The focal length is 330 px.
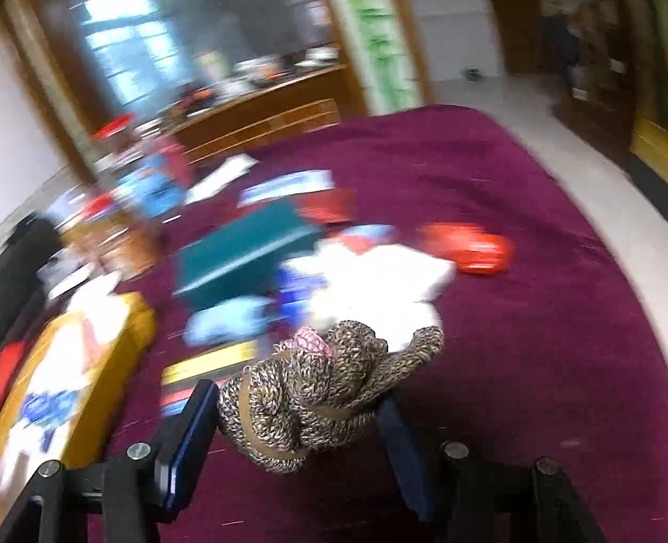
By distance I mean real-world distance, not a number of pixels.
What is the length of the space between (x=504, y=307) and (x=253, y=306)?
8.07 inches

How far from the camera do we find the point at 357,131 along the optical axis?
602 mm

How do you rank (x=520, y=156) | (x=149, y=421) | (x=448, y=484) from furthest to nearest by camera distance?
(x=520, y=156)
(x=149, y=421)
(x=448, y=484)

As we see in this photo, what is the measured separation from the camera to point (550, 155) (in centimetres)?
174.5

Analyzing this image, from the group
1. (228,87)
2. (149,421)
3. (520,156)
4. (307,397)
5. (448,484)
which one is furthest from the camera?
(228,87)

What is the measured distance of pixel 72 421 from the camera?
0.632 feet

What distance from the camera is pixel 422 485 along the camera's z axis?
6.0 centimetres

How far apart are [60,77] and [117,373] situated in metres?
1.647

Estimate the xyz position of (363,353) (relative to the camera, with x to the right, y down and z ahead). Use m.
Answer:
(0.010, 0.026, 0.101)

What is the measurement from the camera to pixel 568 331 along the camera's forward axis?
0.197 m

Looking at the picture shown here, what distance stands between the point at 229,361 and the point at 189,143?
1.212 metres

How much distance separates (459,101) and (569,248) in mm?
3297

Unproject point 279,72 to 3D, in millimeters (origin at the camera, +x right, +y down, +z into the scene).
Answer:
(-189, -779, 1090)

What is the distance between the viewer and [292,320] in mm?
264

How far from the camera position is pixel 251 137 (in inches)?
45.78

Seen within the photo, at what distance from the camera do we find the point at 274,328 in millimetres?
283

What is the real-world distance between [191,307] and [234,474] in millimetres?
165

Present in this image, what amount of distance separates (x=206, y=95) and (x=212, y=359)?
121.1cm

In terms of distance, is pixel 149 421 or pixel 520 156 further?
pixel 520 156

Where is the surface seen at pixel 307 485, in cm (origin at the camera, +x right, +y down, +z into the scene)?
(-1.3, 13.4, 17.3)

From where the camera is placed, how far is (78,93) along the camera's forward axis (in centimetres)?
105.2

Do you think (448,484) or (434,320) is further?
(434,320)

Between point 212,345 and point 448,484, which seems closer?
point 448,484
